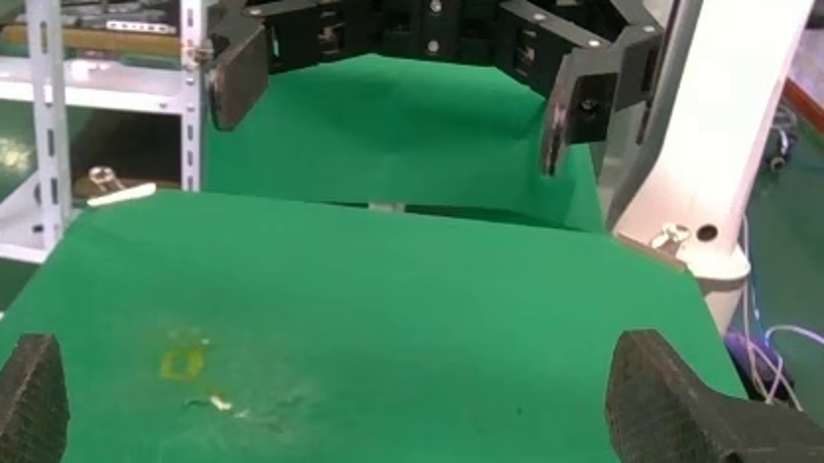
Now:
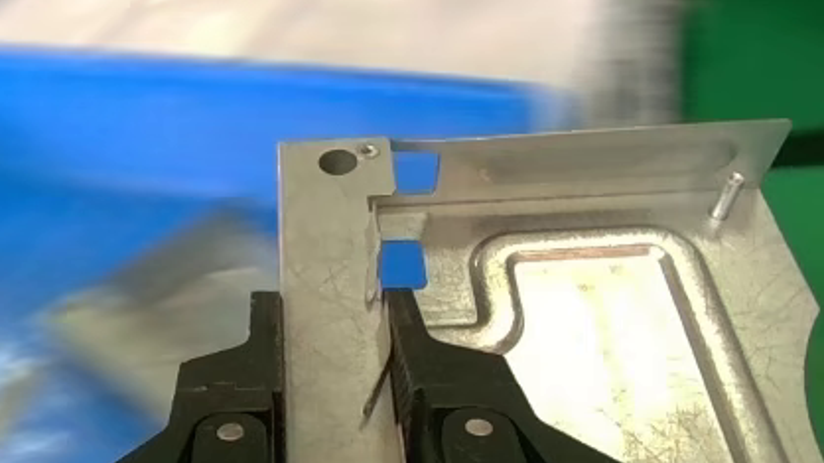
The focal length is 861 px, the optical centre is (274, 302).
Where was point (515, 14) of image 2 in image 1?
out of view
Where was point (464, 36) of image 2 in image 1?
out of view
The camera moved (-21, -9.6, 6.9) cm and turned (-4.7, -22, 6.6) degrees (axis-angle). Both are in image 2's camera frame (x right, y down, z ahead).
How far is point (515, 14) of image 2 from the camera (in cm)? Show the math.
In image 1: out of view, so can't triangulate
Estimated depth ≈ 57.2 cm
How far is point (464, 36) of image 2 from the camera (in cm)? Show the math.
In image 1: out of view, so can't triangulate
Estimated depth ≈ 56.6 cm
